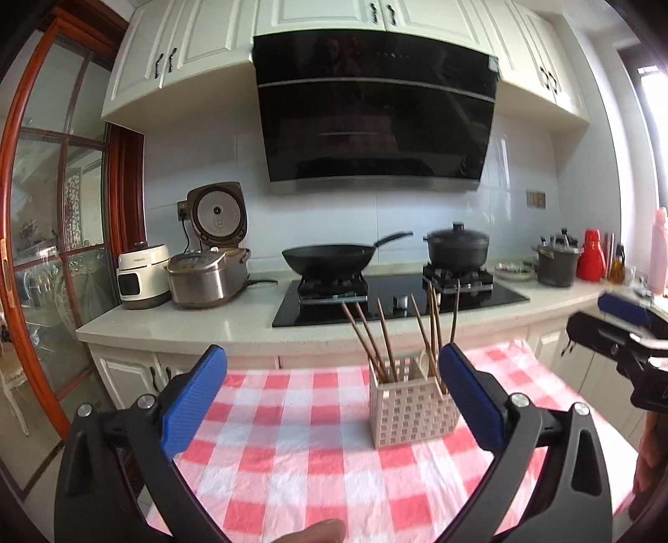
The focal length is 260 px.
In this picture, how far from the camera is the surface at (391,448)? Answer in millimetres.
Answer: 349 mm
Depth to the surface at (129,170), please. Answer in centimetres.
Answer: 94.5 cm
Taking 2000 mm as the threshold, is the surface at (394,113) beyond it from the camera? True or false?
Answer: false
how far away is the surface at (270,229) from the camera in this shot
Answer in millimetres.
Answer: 1108 mm
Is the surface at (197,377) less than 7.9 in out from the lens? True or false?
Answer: true
